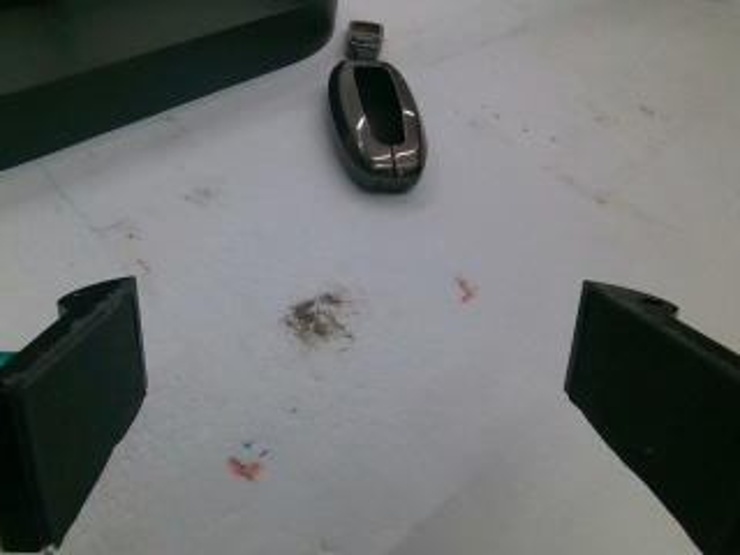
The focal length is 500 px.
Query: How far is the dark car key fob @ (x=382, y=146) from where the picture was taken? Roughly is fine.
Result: 209 millimetres
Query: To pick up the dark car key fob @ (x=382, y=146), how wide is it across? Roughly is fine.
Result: 37 millimetres
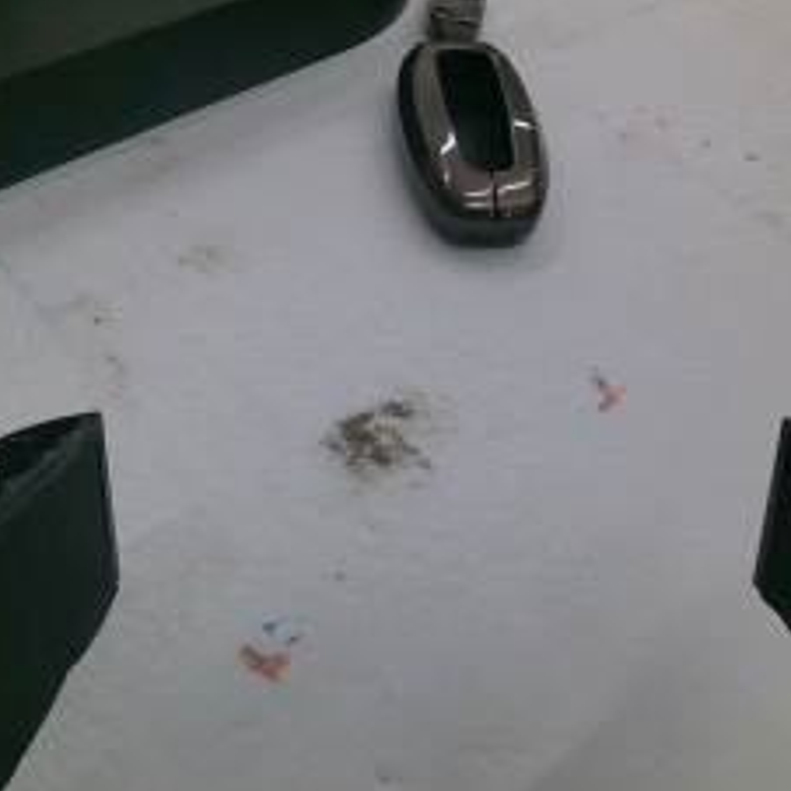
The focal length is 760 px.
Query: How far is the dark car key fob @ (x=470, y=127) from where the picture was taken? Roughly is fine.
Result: 220 millimetres
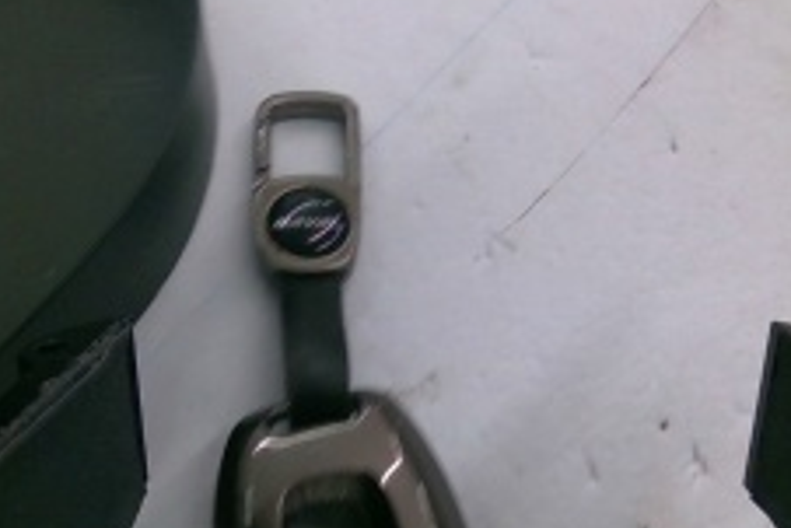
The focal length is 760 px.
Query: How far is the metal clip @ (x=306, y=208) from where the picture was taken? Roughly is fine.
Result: 145 millimetres
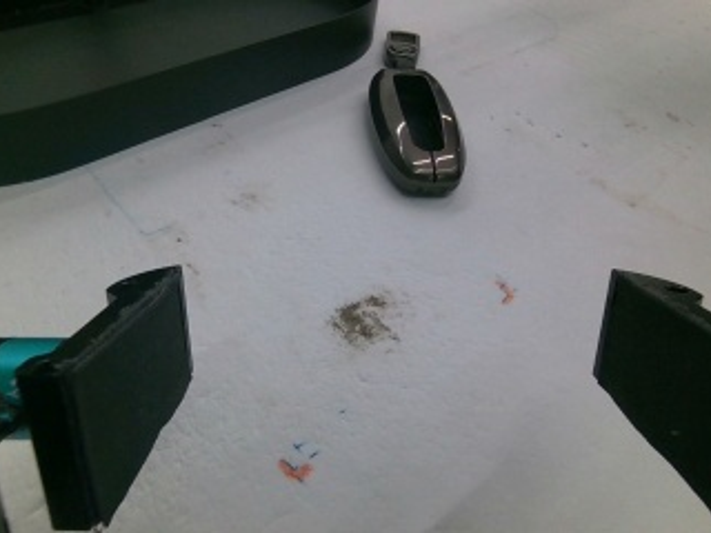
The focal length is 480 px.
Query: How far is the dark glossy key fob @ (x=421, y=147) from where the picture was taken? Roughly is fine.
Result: 213 millimetres
